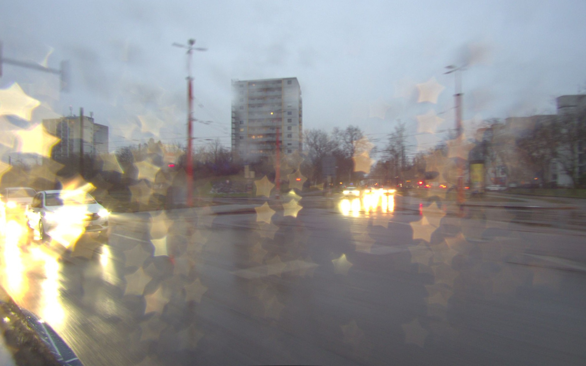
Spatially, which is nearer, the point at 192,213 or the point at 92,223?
the point at 92,223

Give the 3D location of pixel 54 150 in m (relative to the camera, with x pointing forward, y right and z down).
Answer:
(36.75, -28.26, -3.71)

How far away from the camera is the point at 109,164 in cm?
5925

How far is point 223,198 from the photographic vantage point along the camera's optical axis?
58283 millimetres

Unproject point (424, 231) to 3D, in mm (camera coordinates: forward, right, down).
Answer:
(9434, 4222, 1499)

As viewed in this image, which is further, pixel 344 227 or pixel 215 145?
pixel 215 145

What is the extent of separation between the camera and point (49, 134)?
119 feet

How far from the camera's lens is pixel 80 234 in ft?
32.8

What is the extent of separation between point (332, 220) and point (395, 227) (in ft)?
9.92

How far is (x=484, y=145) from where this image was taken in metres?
59.8

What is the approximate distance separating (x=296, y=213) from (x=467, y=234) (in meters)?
9.20

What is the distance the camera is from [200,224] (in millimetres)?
12150

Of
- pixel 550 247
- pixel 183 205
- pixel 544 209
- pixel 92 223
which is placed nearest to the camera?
pixel 550 247

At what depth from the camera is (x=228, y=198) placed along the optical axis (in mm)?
52396

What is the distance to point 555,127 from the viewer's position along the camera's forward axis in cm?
4246

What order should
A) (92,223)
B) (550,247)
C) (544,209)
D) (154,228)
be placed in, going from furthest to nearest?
(544,209)
(154,228)
(92,223)
(550,247)

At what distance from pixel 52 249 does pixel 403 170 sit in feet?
179

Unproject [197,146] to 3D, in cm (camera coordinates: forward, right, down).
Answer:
(1838, -548, -208)

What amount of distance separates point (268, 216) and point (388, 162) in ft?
213

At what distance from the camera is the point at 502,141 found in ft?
169

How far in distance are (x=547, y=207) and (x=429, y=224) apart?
16949 millimetres

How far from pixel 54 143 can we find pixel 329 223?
38424 millimetres

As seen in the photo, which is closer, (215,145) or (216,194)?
(216,194)
